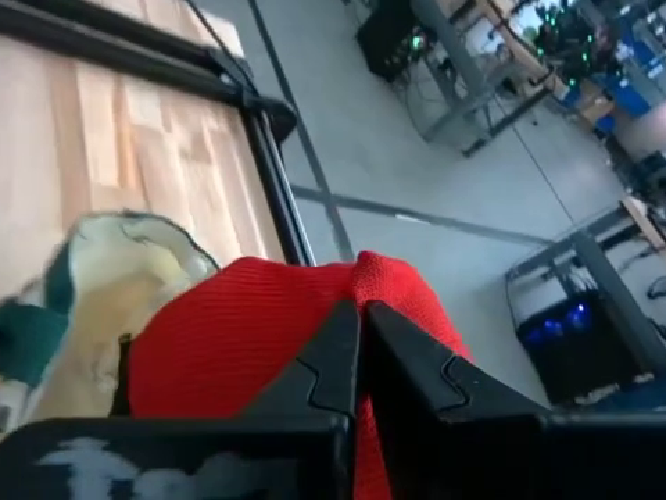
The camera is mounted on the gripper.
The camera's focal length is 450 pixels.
The depth of point column 181, row 178 is 435 mm.
The depth offset of point column 658, row 82 relative to point column 376, row 324 is 4932 mm.
Between point column 419, row 65 and point column 425, row 379, the one more in the foreground is point column 425, row 379.
Point column 174, row 220 appears at a camera distance of 404 mm.
The actual distance between point column 425, row 379 and point column 658, row 82 is close to 6417 mm.
Seen from the camera, point column 505, row 77 lies at a depth of 3147 mm.
